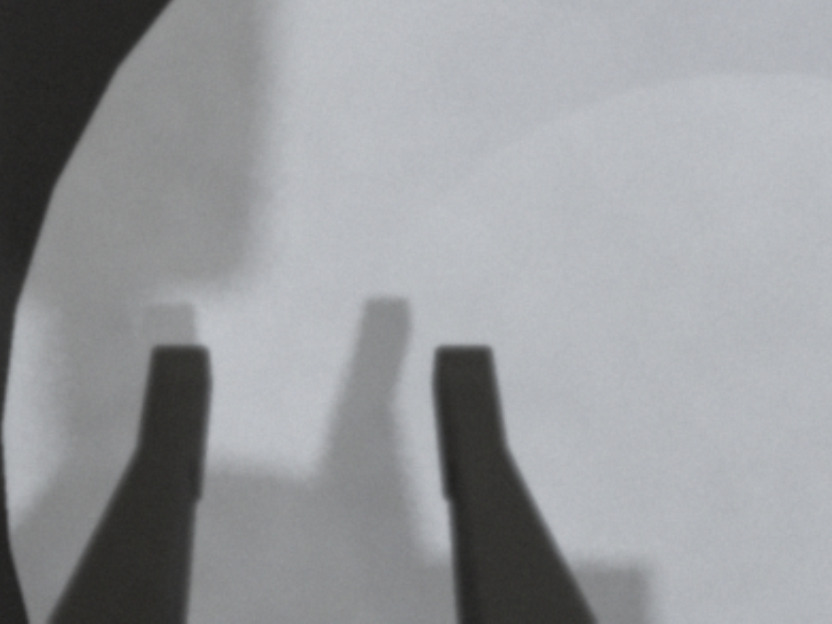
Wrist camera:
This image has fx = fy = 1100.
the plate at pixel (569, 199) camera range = 15.2 centimetres.
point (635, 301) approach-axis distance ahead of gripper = 2.9 centimetres.
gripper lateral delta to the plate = 3.4 centimetres to the right.
